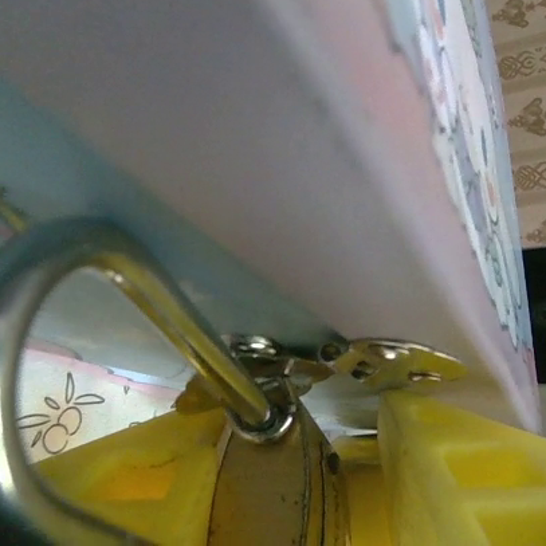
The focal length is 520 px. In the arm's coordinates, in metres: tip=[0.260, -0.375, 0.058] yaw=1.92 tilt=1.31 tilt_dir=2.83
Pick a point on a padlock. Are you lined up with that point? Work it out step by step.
Padlock: pixel (262, 486)
Spot straight below the gripper: (312, 416)
Gap right in the picture ≈ -0.019 m
Gap up in the picture ≈ -0.010 m
Picture right, in the arm's axes = (cos(yaw), sin(yaw)) = (cos(1.92), sin(1.92)) = (-0.342, 0.940)
Picture up, in the arm's axes = (-sin(yaw), cos(yaw)) = (-0.940, -0.342)
Move = gap right × picture right + gap up × picture up = -0.019 × (-0.342, 0.940) + (-0.010) × (-0.940, -0.342) = (0.016, -0.014) m
Goal = tip + move = (0.260, -0.375) + (0.016, -0.014) = (0.276, -0.389) m
Length of the move = √(0.016² + (-0.014)²) = 0.021 m
Lined up (within 0.02 m)? 0.021 ≥ 0.02, so no
